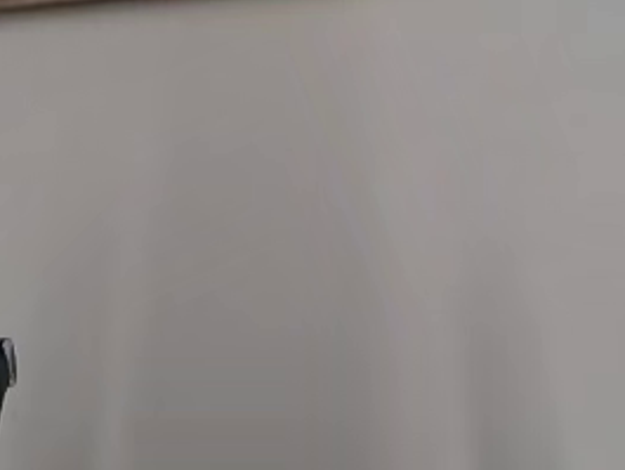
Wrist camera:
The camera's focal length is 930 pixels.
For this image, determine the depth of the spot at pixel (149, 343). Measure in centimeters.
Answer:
17.6 centimeters or so.
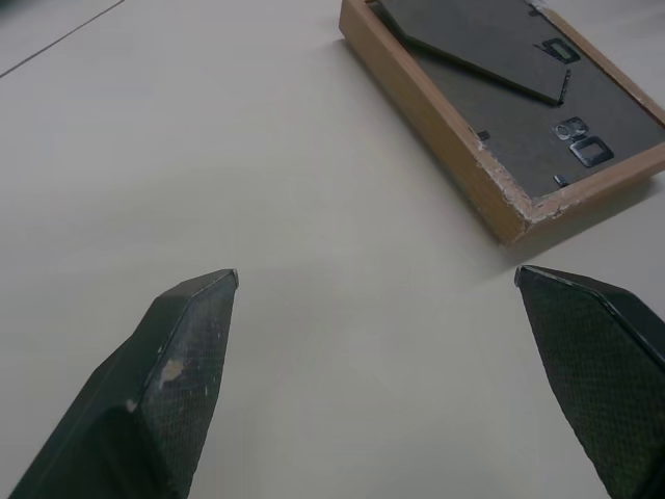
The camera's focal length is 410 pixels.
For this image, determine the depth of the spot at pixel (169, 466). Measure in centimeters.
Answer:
6.2 centimeters or so.
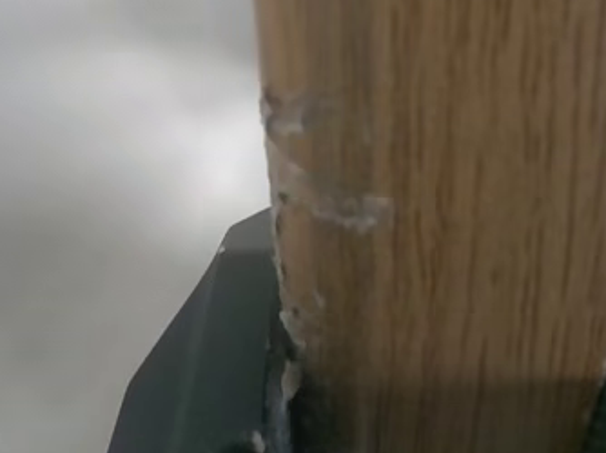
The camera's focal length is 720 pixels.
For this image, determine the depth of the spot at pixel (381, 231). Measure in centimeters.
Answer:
5.3 centimeters or so.
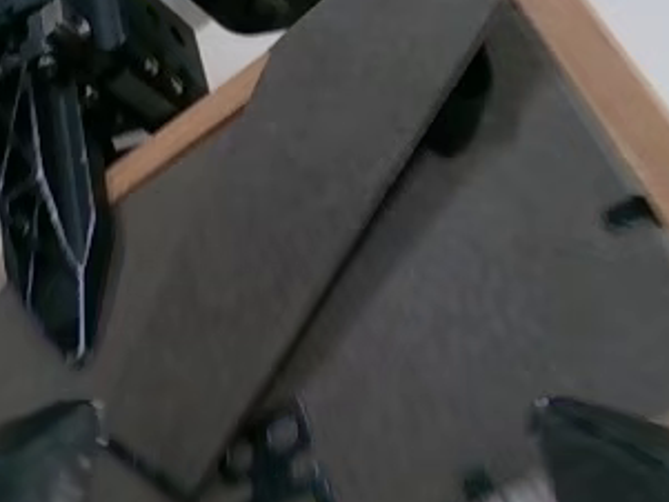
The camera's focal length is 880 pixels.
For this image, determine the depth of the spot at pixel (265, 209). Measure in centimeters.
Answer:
16.2 centimeters or so.
